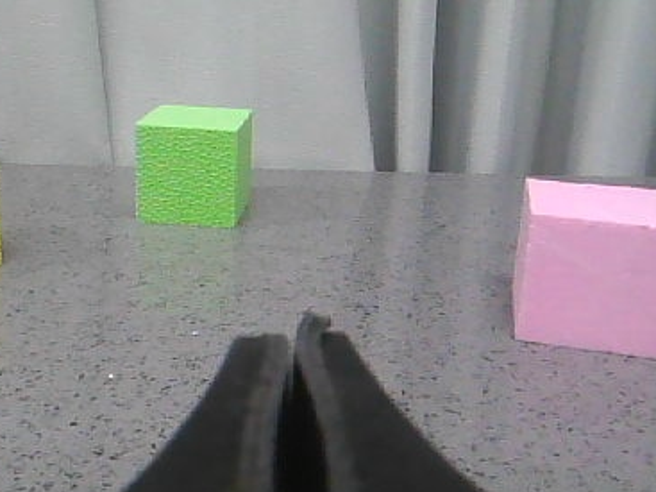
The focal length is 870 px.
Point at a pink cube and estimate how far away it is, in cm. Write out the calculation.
Location: (599, 254)
Endpoints: (587, 347), (609, 187)
Apparent size = sqrt((609 - 587)**2 + (347 - 187)**2) = 162 px
Physical size ~ 7.5 cm
Distance from the camera = focal length * physical size / apparent size = 870 * 7.5 / 162 = 40.3 cm
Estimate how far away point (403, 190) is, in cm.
61.0
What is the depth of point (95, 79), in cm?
62.9
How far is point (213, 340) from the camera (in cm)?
37.9
